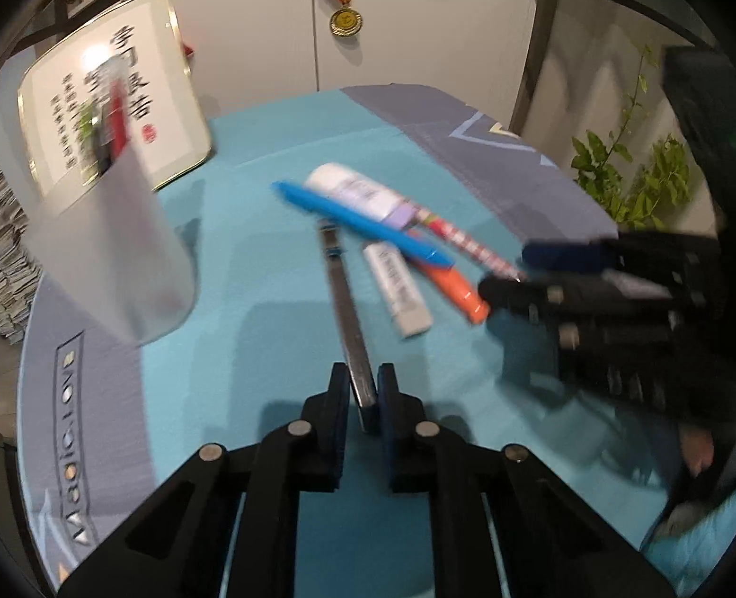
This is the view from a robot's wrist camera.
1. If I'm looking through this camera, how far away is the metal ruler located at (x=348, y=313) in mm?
roughly 141 mm
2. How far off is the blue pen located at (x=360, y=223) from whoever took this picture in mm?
roughly 163 mm
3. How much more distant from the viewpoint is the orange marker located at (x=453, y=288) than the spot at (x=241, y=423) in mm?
roughly 31 mm
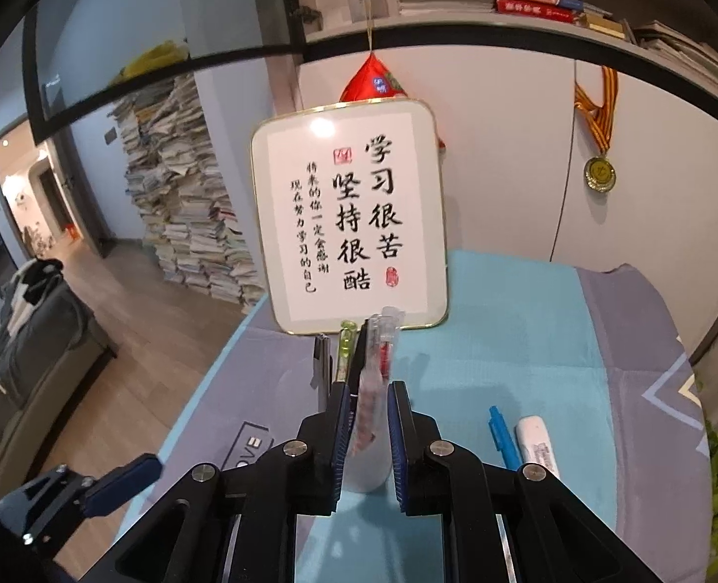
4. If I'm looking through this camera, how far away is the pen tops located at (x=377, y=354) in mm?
roughly 157 mm
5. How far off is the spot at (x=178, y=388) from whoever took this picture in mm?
roughly 943 mm
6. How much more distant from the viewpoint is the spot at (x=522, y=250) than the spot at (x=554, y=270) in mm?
roughly 192 mm
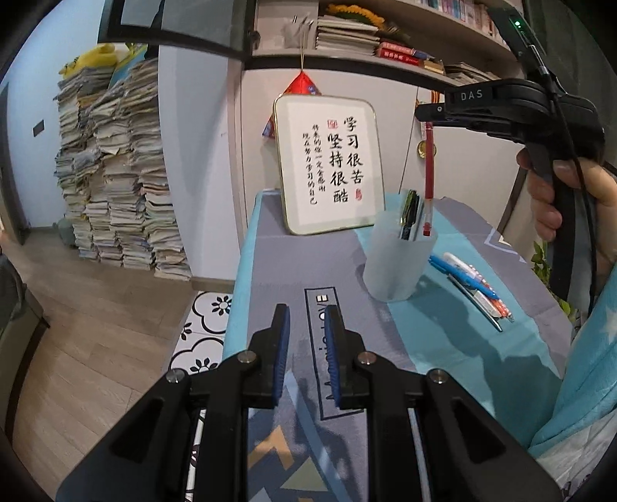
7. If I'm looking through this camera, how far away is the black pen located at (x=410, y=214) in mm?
roughly 266 mm
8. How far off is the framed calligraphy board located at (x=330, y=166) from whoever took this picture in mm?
roughly 376 mm
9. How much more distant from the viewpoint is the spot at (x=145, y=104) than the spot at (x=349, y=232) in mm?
roughly 136 mm
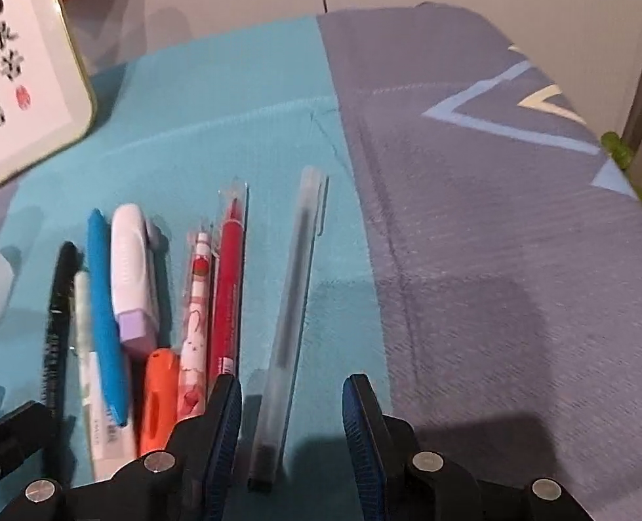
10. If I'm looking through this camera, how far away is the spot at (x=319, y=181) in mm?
roughly 198 mm
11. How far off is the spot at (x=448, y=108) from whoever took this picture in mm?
roughly 223 mm
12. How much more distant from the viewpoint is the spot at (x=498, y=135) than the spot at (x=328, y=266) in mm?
roughly 36 mm
